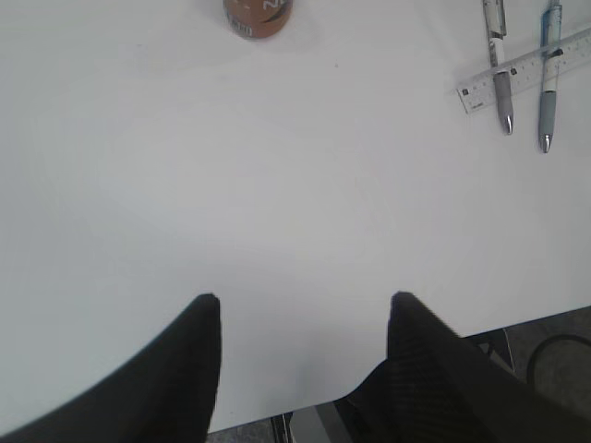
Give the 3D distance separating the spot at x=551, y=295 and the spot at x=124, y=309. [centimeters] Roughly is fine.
37 cm
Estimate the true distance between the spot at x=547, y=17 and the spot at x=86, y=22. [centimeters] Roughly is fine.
41 cm
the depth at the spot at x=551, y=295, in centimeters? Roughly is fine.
41 cm
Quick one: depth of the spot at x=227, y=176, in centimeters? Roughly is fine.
39 cm
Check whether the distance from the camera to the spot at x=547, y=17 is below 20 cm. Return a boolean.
False
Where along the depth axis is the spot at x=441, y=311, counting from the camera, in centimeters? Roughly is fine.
40 cm
